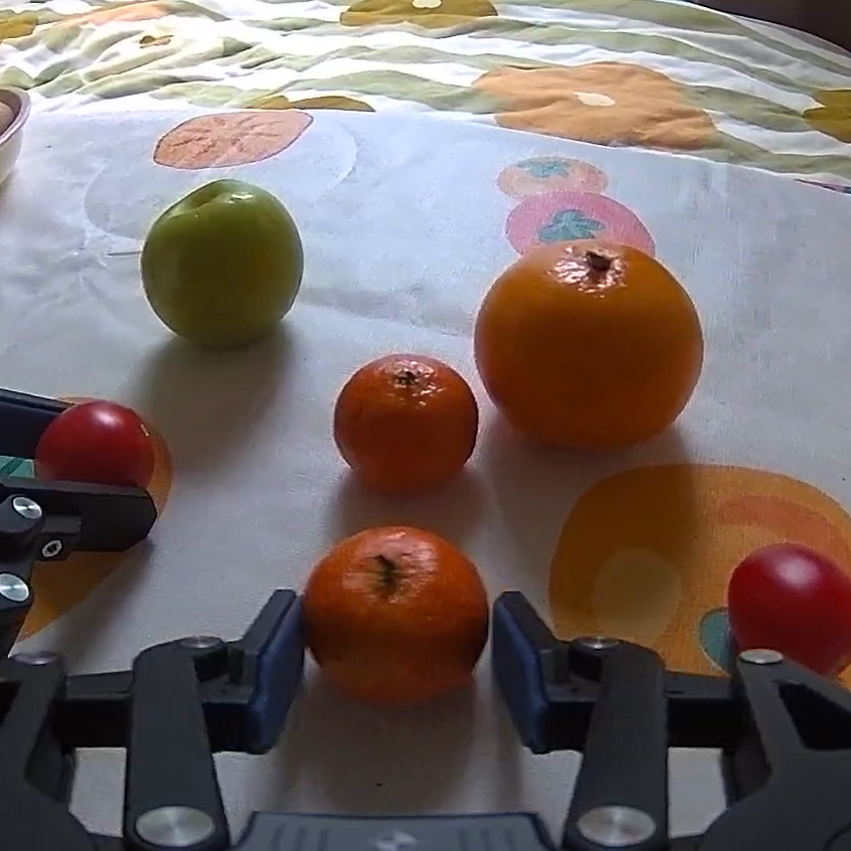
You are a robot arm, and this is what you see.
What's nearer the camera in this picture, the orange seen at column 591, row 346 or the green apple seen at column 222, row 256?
the orange
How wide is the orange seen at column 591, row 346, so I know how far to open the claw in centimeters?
6.0 centimeters
